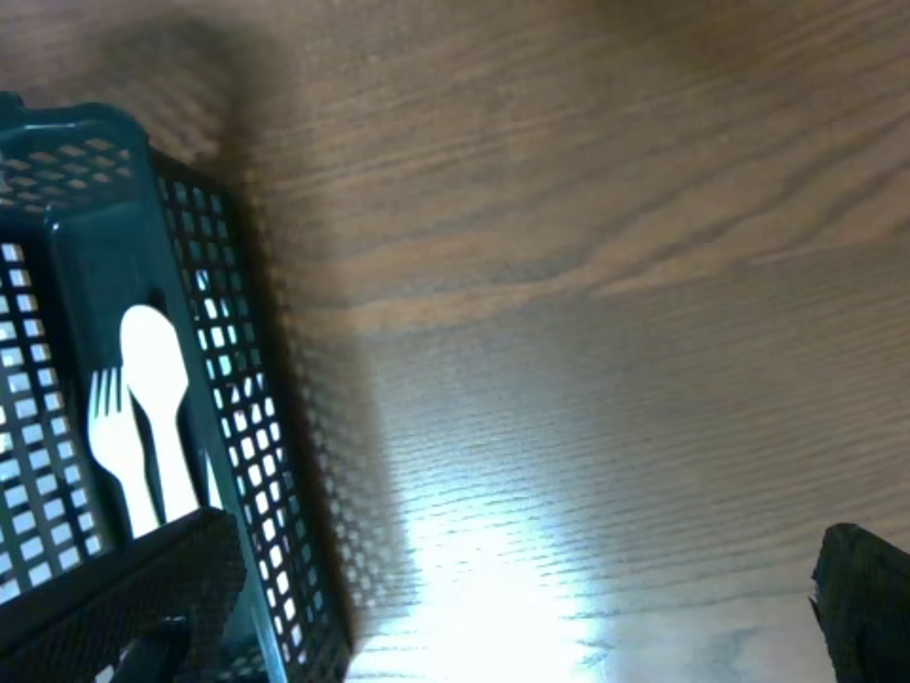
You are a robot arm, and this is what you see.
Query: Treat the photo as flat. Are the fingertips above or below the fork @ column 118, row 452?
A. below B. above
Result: A
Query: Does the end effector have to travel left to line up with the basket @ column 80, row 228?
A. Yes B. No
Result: A
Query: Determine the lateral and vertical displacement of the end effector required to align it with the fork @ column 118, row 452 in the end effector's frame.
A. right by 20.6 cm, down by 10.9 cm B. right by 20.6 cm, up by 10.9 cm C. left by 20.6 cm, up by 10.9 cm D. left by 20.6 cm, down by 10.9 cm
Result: D
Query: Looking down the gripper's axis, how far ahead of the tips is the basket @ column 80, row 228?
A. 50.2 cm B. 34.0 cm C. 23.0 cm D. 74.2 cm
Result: C
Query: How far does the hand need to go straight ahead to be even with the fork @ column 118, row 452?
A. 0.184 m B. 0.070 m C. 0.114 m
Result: A
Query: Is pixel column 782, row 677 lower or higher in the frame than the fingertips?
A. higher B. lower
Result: B
